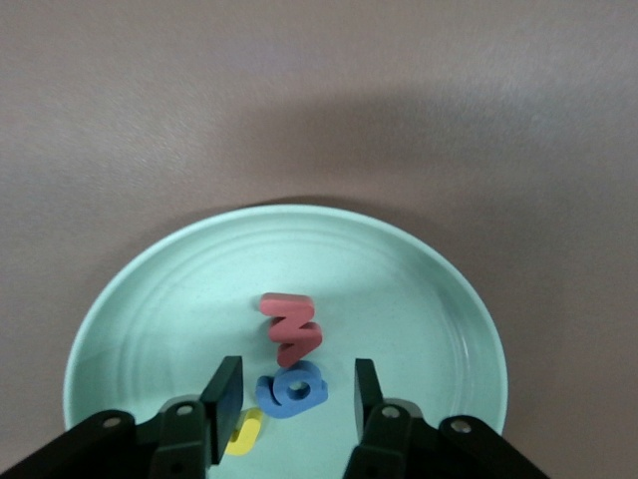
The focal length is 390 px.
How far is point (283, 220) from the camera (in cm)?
16.1
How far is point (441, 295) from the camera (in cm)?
17.7
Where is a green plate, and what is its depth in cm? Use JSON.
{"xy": [395, 306], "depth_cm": 18.8}
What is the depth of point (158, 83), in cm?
16.1
